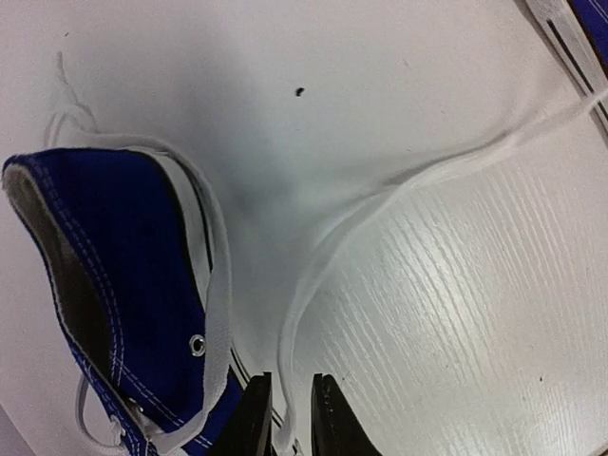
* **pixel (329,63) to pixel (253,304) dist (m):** 0.119
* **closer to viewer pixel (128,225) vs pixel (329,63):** pixel (128,225)
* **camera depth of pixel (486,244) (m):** 0.135
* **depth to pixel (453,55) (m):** 0.127
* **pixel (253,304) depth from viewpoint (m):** 0.152
